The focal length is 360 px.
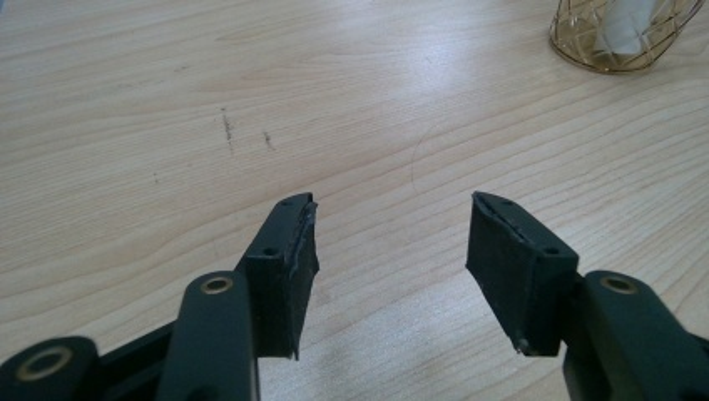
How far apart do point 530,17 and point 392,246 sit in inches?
8.84

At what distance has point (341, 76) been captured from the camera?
24.1cm

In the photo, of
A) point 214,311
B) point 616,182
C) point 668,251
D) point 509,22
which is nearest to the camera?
point 214,311

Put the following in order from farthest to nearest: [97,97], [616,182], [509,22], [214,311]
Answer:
[509,22]
[97,97]
[616,182]
[214,311]

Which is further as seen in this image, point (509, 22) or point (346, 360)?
point (509, 22)

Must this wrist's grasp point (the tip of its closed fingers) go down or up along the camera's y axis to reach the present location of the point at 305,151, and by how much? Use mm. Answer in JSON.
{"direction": "up", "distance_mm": 35}

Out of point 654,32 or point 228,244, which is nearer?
point 228,244

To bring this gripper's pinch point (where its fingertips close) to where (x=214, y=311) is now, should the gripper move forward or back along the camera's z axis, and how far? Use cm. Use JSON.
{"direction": "back", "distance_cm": 5.1}

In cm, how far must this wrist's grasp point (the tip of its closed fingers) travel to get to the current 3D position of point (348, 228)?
6.3

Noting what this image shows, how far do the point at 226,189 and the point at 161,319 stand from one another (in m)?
0.069

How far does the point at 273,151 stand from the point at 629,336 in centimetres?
18.1

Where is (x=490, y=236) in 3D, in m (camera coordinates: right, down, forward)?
(0.034, 0.009, 0.091)

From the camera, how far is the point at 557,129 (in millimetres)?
206

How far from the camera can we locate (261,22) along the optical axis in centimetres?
28.3

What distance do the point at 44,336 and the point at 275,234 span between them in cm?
14.0

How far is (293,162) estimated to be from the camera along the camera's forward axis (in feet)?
0.653

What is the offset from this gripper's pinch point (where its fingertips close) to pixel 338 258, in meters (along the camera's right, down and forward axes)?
(-0.017, 0.019, 0.052)

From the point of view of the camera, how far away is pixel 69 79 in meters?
0.249

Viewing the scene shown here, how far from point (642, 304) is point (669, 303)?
0.395 ft

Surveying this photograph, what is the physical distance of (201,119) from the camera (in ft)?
0.728

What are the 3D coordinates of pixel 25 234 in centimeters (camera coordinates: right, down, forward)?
(-16.4, 1.7, 17.9)

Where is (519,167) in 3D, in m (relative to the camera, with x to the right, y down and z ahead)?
(0.087, -0.017, 0.191)

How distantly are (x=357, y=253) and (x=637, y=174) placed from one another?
0.151 metres

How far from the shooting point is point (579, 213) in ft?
0.572

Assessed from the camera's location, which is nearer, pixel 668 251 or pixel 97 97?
pixel 668 251

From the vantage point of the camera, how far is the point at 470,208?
179 mm

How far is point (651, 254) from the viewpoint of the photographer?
161mm
